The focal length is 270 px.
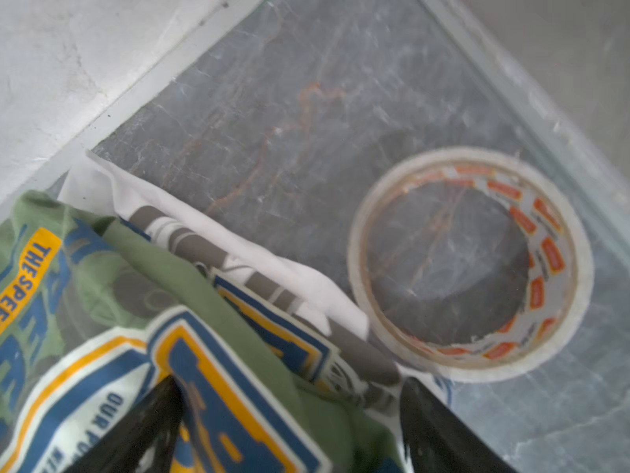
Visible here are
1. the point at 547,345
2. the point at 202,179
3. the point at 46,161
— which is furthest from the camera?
the point at 46,161

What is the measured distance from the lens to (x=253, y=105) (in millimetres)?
160

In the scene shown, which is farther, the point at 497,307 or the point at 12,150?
the point at 12,150

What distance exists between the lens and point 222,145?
16.1cm

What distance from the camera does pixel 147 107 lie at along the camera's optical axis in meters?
0.17

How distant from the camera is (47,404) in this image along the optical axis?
8.1cm

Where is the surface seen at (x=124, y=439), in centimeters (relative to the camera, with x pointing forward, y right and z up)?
(6.1, -4.7, -4.7)

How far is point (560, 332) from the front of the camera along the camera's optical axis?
11.0 centimetres

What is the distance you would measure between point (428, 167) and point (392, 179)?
0.02 metres

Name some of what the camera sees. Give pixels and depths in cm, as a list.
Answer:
- tape roll (471, 261): 13.5 cm

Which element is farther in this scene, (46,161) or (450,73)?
(46,161)

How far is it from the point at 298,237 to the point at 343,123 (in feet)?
0.21

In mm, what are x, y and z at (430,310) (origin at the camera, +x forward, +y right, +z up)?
(136, 56, -34)

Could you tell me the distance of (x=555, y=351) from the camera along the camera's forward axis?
0.11m

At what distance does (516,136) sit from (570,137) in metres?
0.02

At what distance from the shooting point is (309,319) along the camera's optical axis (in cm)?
11.1

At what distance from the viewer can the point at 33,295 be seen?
0.11m

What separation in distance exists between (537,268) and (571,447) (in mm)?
74
